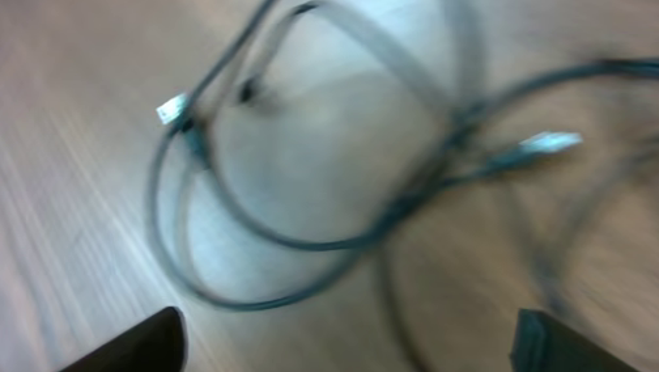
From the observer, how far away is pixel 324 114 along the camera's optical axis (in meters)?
0.231

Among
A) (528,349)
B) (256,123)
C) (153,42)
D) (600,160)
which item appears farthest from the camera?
(153,42)

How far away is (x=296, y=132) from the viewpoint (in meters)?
0.238

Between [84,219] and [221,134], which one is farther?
[84,219]

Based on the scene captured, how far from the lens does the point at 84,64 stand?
0.329 m

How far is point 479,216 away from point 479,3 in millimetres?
103

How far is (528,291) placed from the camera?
17.9 cm

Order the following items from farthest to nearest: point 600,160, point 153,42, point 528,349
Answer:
point 153,42
point 600,160
point 528,349

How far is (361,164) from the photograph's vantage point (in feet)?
0.719

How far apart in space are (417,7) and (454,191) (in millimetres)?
96

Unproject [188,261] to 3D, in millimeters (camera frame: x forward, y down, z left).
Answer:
(267, 46, 86)

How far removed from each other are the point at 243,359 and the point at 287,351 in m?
0.029

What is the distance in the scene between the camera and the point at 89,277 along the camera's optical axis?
0.307 m

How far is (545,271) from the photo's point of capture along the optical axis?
0.176 meters

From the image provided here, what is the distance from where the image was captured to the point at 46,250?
0.332m

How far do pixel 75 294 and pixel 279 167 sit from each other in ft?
0.619

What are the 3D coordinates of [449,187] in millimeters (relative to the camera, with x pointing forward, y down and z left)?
(198, 1, -57)

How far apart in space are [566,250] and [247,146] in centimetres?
17.6

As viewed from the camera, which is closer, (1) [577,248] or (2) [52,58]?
(1) [577,248]

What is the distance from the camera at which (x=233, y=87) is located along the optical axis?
0.262m

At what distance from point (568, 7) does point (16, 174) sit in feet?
1.335

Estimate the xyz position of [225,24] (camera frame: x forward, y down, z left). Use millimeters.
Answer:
(268, -102, 65)
